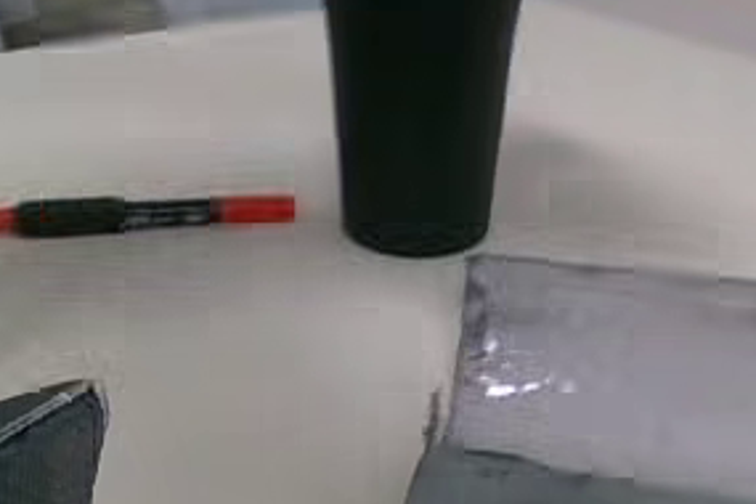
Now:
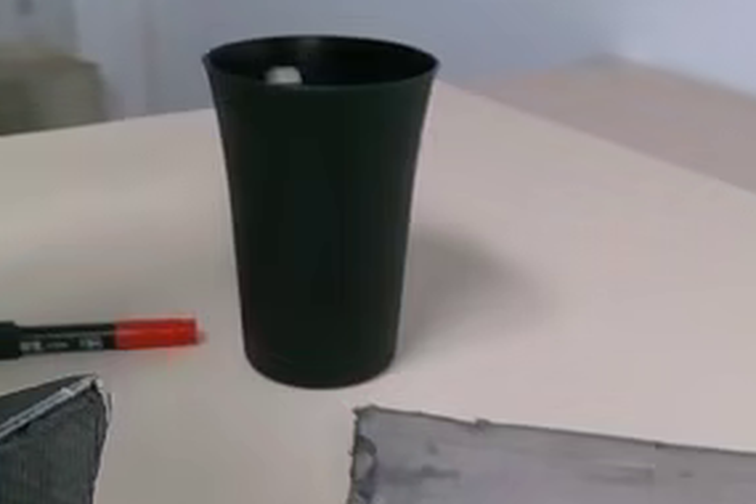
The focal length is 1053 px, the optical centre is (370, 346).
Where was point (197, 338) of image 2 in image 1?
[296, 213]
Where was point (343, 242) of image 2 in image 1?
[447, 108]
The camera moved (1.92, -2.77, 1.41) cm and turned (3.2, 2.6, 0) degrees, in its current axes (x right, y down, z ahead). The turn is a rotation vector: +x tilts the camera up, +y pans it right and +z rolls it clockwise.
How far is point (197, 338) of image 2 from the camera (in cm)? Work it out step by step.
Match in image 1: (296, 213)
Lens distortion: small
With the camera's turn undone = (296, 213) rotated by (-3.2, -2.6, 0) degrees = (248, 272)
Shift in y = 272 - 338 = -66 px
Pixels from centre = 272 - 346 = -74 px
Depth = (focal length * move down - pixels from centre * move ahead) / shift = (1053 * (-2.77) - (-74) * 1.41) / (-66) = (-2916.81 - (-104.34)) / (-66) = -2812.47 / (-66) = 42.6 cm
